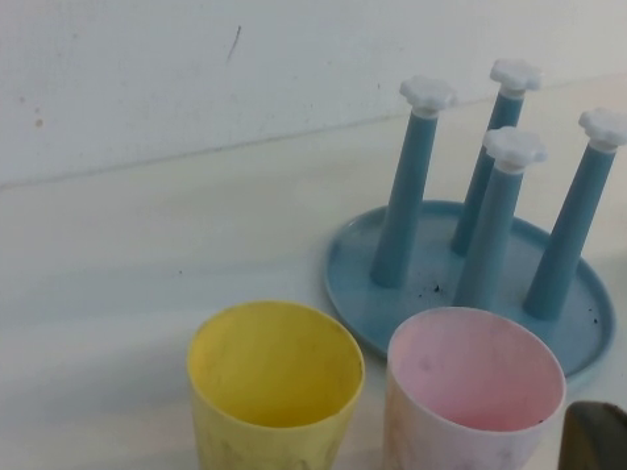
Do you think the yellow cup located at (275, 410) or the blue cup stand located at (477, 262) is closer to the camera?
The yellow cup.
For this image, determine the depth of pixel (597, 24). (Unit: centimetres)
76.8 cm.
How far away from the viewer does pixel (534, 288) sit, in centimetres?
51.6 cm.
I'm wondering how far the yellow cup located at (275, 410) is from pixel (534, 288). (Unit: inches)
8.4 in.
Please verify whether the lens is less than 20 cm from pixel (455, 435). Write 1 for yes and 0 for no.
0
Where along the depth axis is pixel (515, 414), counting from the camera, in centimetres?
35.9 cm.
